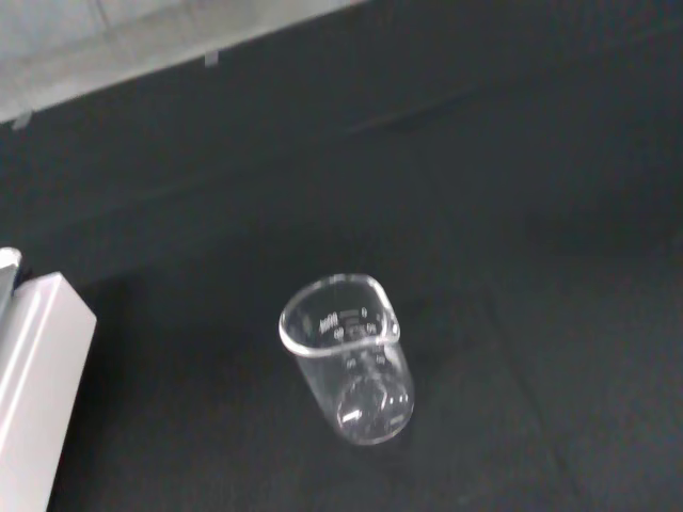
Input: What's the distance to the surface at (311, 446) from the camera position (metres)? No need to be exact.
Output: 0.35 m or so.
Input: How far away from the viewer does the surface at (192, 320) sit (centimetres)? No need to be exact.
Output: Depth: 45 cm.
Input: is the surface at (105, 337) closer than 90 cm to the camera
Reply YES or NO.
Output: YES.
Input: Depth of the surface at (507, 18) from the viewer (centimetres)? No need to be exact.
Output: Estimated at 68 cm.
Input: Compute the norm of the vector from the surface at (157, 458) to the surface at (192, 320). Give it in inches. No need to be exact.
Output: It comes to 4 in.
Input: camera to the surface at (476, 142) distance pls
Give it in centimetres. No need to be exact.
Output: It's 52 cm away.
